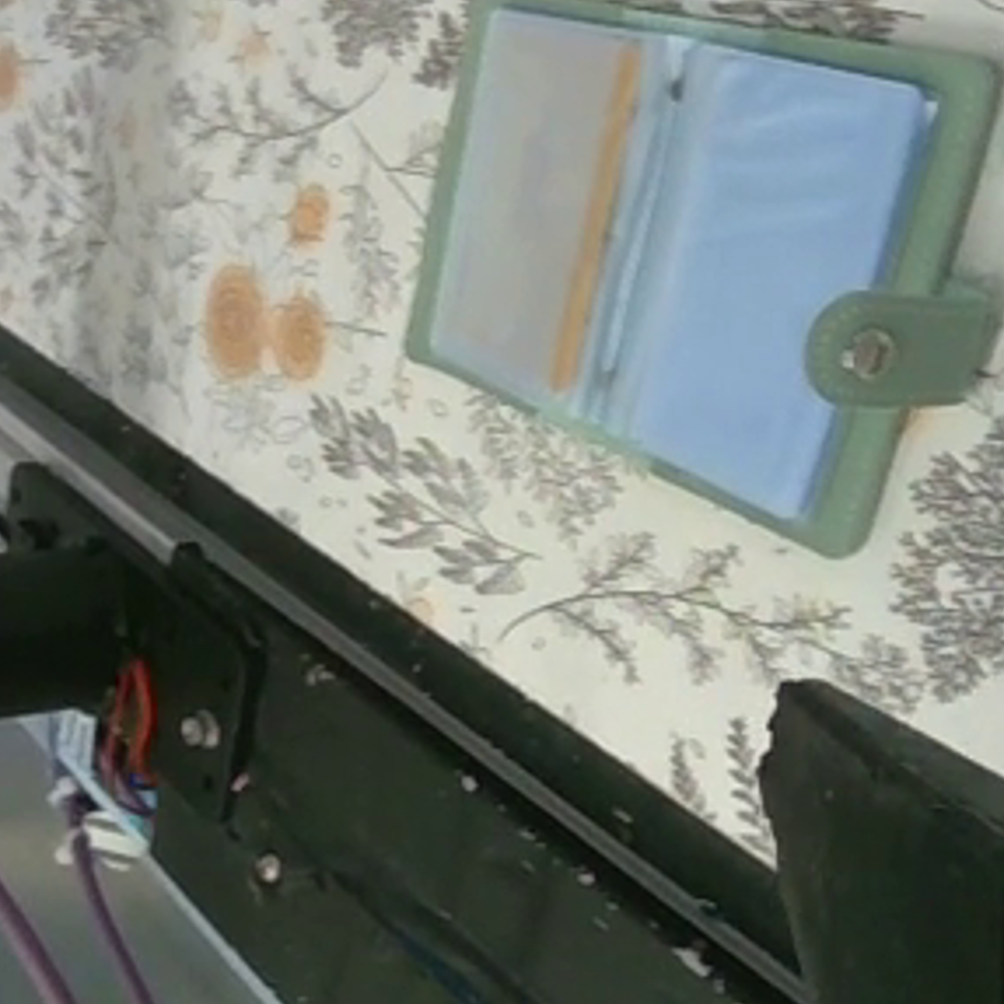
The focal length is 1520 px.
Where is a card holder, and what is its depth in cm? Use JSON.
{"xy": [701, 194], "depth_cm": 33.8}
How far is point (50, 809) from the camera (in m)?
0.656
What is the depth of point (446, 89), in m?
0.427
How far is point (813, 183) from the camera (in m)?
0.318
